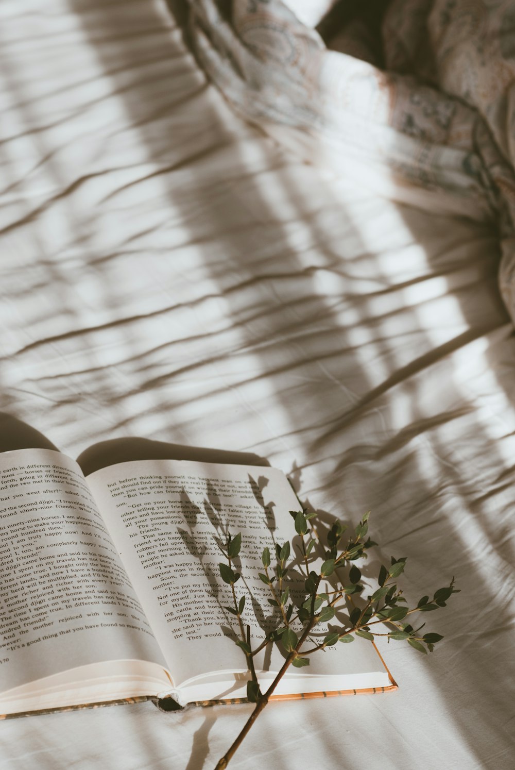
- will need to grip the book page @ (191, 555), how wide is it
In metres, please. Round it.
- 0.12 m.
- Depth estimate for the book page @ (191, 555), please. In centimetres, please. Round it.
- 66 cm.
